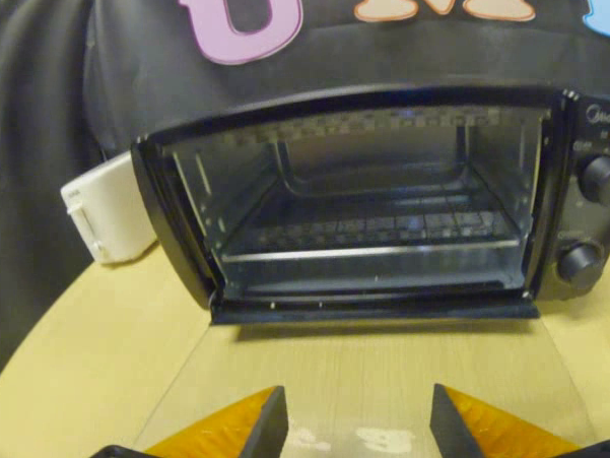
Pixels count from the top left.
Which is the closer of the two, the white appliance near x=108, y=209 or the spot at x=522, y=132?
The spot at x=522, y=132
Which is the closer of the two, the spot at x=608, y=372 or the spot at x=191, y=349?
The spot at x=608, y=372
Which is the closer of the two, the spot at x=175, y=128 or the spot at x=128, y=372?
The spot at x=175, y=128
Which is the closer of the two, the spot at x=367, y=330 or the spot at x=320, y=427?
The spot at x=320, y=427
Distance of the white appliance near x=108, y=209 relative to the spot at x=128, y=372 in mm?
~276 mm
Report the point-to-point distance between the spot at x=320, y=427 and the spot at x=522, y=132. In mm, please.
~279 mm
